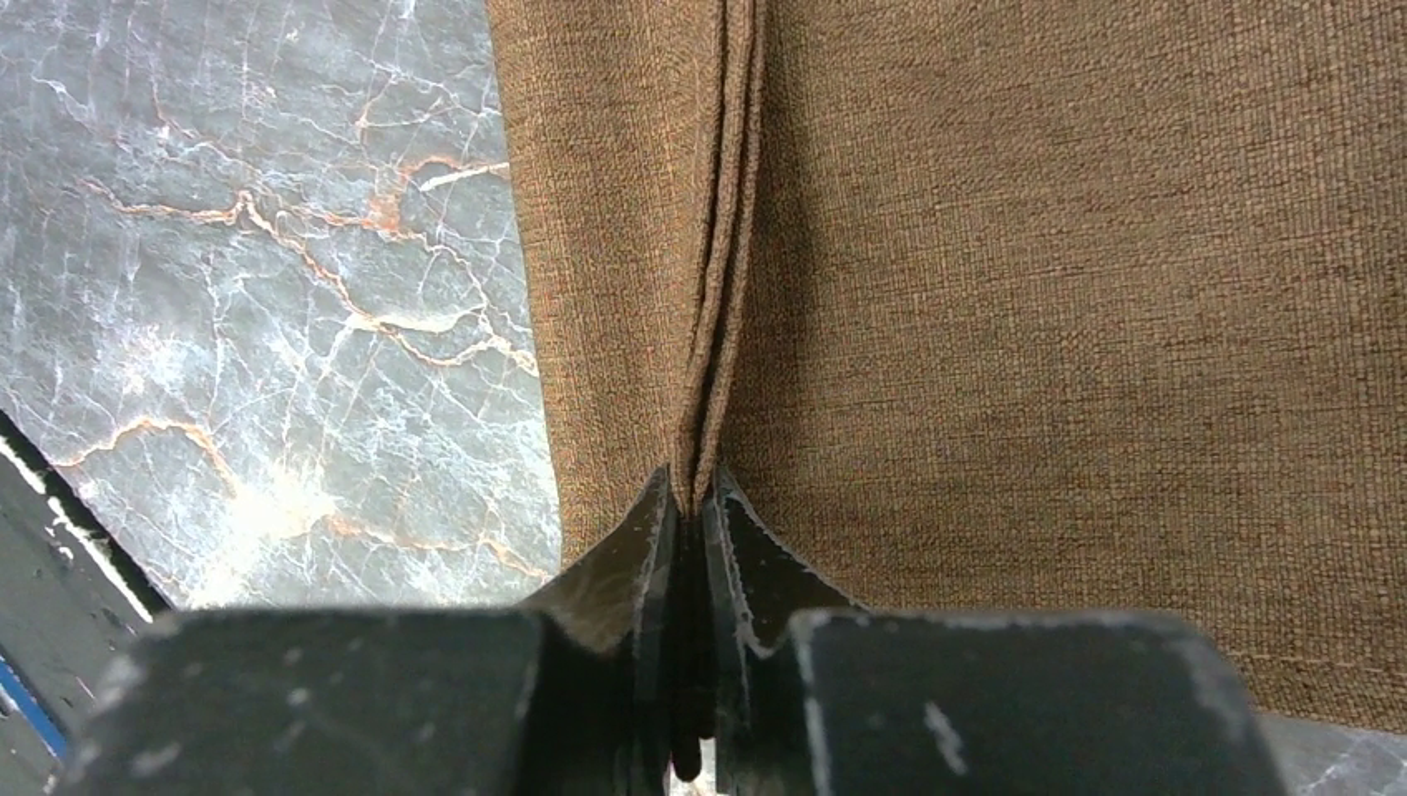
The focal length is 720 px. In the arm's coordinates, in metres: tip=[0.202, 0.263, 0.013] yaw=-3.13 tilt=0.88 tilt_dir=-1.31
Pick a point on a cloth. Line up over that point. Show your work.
Cloth: at (964, 252)
Where the gripper would land: (696, 478)
Offset right in the image ≈ 0.053 m
Offset up in the image ≈ 0.044 m
Image right, in the arm's axes = (cos(yaw), sin(yaw)) = (cos(-3.13), sin(-3.13)) = (-1.000, -0.012)
Image up, in the arm's axes = (-sin(yaw), cos(yaw)) = (0.012, -1.000)
Move = offset right × image right + offset up × image up = 0.053 × (-1.000, -0.012) + 0.044 × (0.012, -1.000) = (-0.052, -0.045) m
Target = tip + move = (0.202, 0.263) + (-0.052, -0.045) = (0.150, 0.218) m
Length of the move = √((-0.052)² + (-0.045)²) = 0.069 m
Lined up to begin with (within 0.02 m)? 0.069 ≥ 0.02, so no
